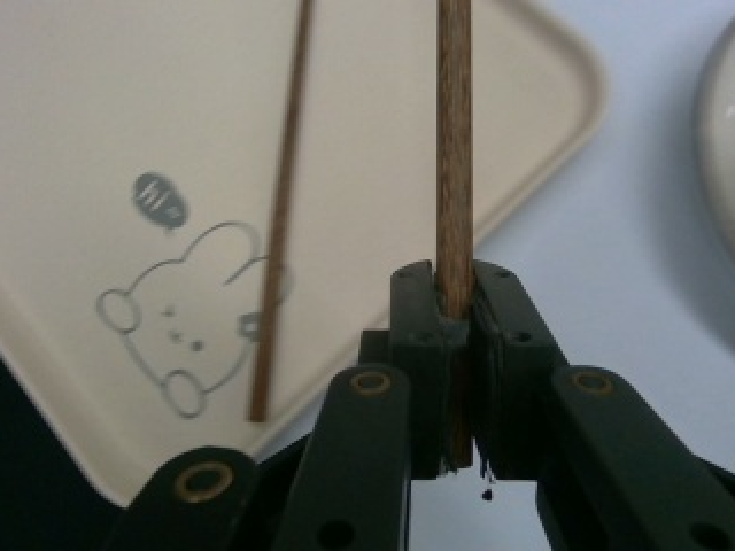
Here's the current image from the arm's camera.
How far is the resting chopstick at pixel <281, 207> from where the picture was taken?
The camera is 227mm from the resting chopstick at pixel <281, 207>.

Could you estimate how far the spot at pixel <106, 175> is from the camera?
Approximately 243mm.

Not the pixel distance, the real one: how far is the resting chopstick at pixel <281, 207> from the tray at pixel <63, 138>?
Around 115mm.

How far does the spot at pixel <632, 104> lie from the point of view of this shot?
Depth: 217mm.

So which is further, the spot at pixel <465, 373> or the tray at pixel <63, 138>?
That would be the tray at pixel <63, 138>.

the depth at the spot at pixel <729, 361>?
Roughly 188mm from the viewpoint.

